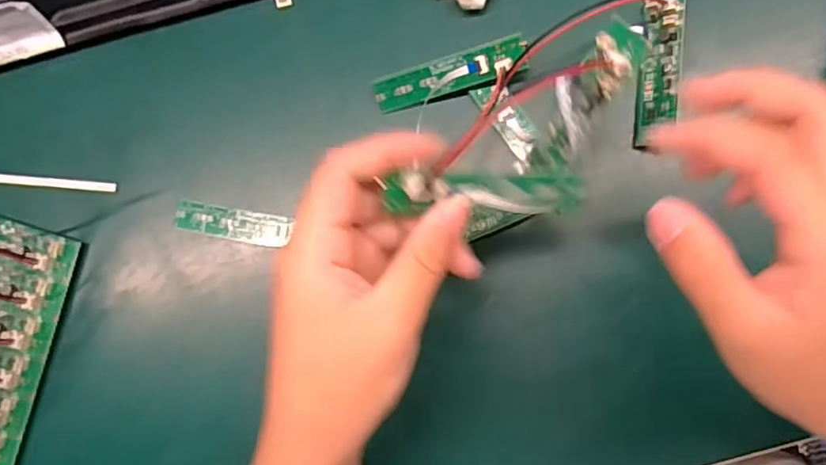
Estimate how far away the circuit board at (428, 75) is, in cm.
31.2
